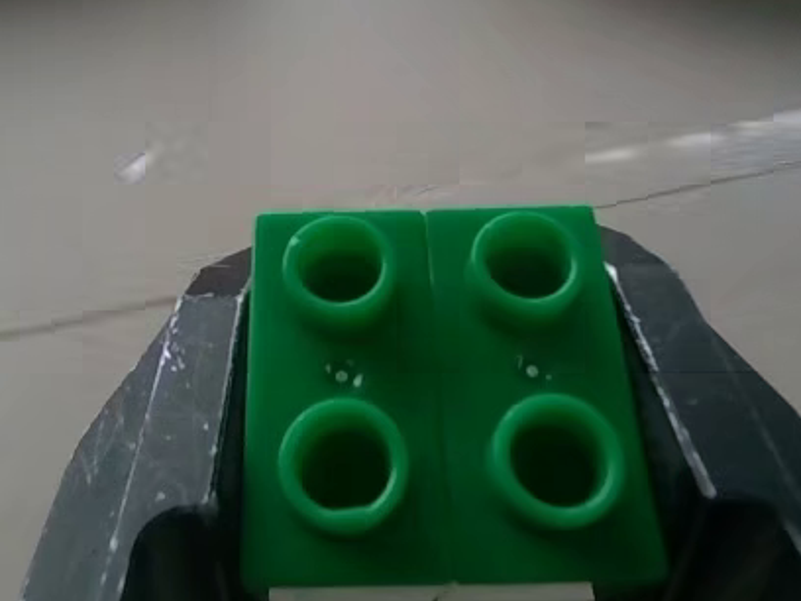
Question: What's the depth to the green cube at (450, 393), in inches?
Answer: about 2.6 in

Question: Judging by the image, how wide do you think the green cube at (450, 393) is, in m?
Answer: about 0.033 m

